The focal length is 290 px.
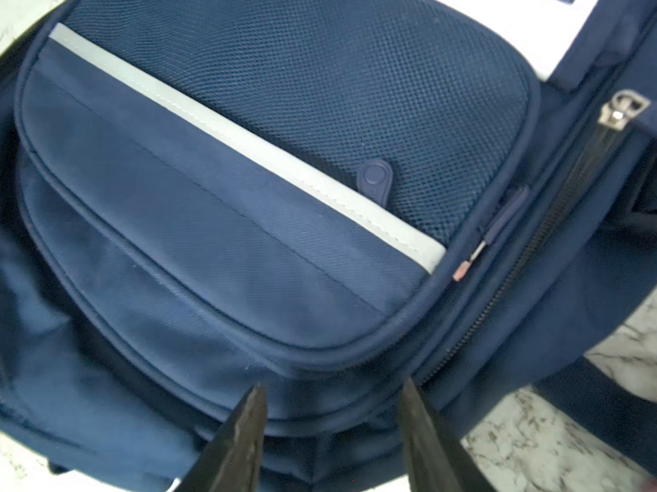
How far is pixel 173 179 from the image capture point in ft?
0.409

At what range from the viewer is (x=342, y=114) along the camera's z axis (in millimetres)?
111

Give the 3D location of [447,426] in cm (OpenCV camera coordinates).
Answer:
(3.1, 4.3, 7.5)

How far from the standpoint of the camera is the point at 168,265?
4.55 inches

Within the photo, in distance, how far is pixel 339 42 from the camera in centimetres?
11.6

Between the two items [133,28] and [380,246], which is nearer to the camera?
[380,246]

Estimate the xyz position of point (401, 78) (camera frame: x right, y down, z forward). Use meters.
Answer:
(0.027, -0.058, 0.108)

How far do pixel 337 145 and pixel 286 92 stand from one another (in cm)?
3.2

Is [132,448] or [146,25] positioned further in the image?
[146,25]

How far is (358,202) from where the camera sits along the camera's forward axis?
102 mm

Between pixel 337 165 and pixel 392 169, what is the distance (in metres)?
0.020

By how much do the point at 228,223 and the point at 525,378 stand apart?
125mm

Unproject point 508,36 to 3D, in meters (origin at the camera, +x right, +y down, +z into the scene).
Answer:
(0.068, -0.074, 0.108)

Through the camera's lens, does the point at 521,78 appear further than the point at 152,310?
No

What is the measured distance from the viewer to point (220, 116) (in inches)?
4.80

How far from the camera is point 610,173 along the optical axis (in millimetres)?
97

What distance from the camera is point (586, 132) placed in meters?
0.101

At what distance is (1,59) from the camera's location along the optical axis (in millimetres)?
179

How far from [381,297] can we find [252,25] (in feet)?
0.398

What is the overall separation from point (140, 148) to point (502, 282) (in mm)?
157

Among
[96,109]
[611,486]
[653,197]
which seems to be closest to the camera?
[653,197]

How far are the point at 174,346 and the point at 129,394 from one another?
0.096 feet

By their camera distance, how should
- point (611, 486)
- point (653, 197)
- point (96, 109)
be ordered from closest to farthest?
point (653, 197), point (611, 486), point (96, 109)
